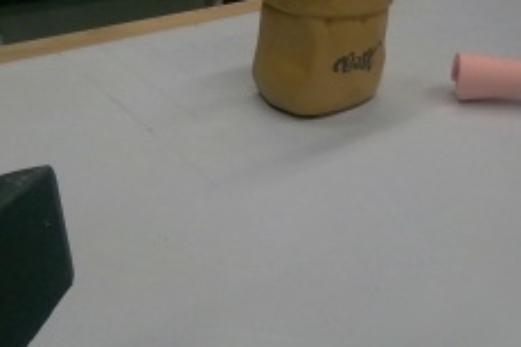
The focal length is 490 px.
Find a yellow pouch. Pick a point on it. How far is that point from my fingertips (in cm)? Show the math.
Where the fingertips would meet: at (309, 193), depth ≈ 10.8 cm
Yellow pouch: at (321, 39), depth ≈ 27.0 cm
Forward = object depth − fingertip depth = 27.0 − 10.8 = 16.2 cm
Right of the fingertips ≈ 1.4 cm
Down from the fingertips ≈ -9.2 cm
Total distance = √(forward² + right² + down²) = √(16.2² + 1.4² + (-9.2)²) = 18.7 cm
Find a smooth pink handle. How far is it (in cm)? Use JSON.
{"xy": [488, 75], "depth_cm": 30.6}
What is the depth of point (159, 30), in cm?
43.7
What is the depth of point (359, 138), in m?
0.282
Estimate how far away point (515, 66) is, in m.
0.304
